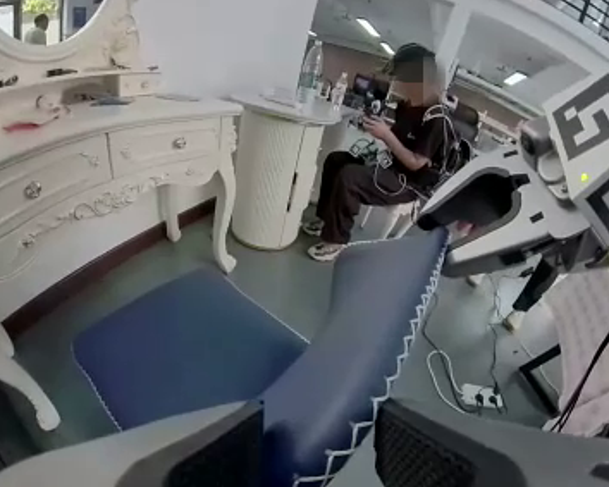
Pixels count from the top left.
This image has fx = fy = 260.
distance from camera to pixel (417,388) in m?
0.94 metres.
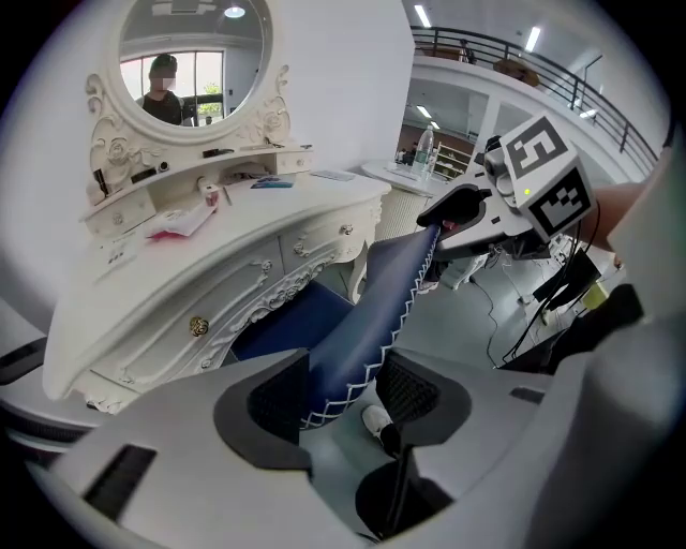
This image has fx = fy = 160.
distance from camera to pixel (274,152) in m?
0.43 metres.
